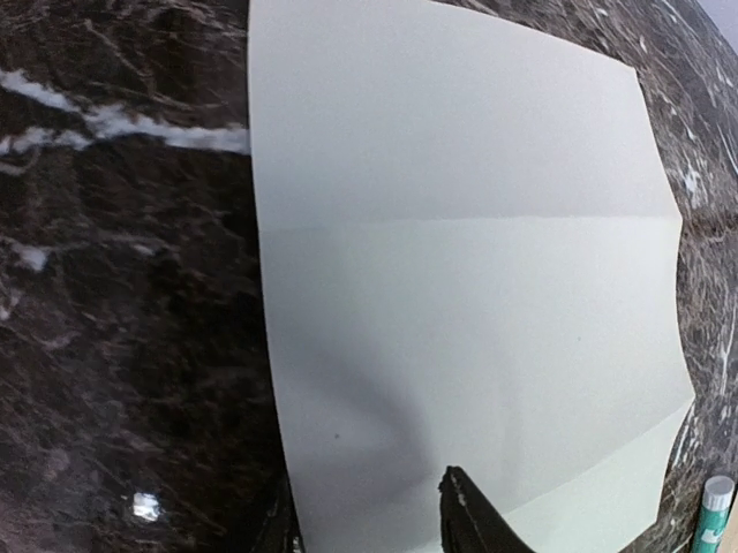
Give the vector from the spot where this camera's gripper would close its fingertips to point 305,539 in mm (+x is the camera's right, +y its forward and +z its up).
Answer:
(-18, 2, -20)

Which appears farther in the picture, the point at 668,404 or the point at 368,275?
the point at 668,404

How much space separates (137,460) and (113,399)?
17 mm

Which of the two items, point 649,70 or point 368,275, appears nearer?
point 368,275

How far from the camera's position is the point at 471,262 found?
11.2 cm

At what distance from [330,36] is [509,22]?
7.6 centimetres

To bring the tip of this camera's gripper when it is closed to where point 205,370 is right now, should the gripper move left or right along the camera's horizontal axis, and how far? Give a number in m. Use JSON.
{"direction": "left", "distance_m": 0.040}

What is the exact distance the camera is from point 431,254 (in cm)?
10.8

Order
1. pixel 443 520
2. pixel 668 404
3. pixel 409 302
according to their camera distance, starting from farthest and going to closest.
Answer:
pixel 668 404 → pixel 409 302 → pixel 443 520

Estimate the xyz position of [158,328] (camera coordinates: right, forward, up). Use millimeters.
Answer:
(-48, 87, -12)

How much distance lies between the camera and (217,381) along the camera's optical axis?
3.57 inches

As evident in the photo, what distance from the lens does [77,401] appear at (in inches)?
3.11

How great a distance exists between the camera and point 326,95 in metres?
0.10

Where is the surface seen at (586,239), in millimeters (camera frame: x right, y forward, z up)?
(84, 129, 14)

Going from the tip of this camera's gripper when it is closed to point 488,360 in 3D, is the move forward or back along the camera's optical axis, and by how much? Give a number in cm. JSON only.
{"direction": "forward", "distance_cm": 2.0}

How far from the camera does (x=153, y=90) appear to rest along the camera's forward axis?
8.7 cm

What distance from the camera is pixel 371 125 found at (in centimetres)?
10.5

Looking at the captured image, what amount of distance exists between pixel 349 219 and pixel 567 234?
0.08 meters

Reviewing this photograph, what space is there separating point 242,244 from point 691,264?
8.50 inches

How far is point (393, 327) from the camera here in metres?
0.10

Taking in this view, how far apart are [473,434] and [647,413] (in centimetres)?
10.5

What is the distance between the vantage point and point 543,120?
0.410 ft

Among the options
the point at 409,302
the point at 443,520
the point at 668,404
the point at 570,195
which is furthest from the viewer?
the point at 668,404

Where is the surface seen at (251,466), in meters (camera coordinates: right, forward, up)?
(-0.028, 0.092, -0.049)

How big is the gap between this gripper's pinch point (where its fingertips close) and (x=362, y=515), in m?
0.02

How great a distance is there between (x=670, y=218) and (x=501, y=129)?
11.5 cm
